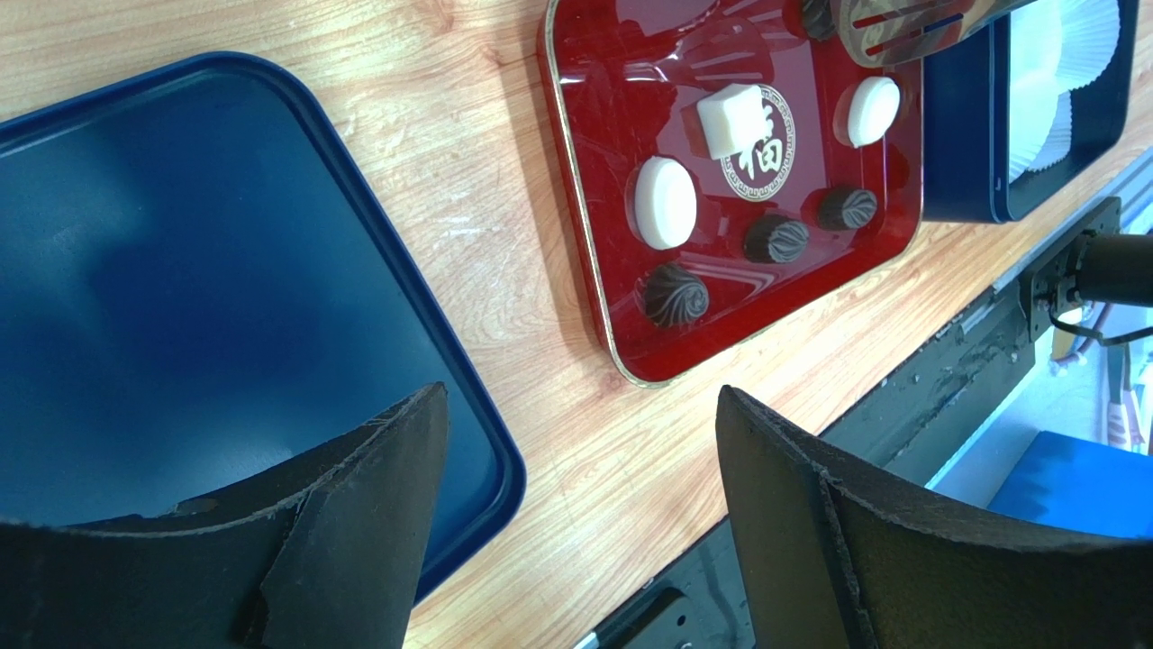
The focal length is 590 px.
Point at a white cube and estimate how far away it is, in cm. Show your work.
Pixel: (730, 111)
Opposite edges: (725, 88), (743, 150)
Size in the image = √((743 − 725)² + (150 − 88)²) = 65 px
Physical size ≈ 2.8 cm
Depth = focal length × physical size / size in the image = 590 × 2.8 / 65 = 25.4 cm
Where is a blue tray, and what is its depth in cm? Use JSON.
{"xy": [222, 318], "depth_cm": 17.5}
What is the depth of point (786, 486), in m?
0.097
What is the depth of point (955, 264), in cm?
43.1
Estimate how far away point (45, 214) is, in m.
0.149
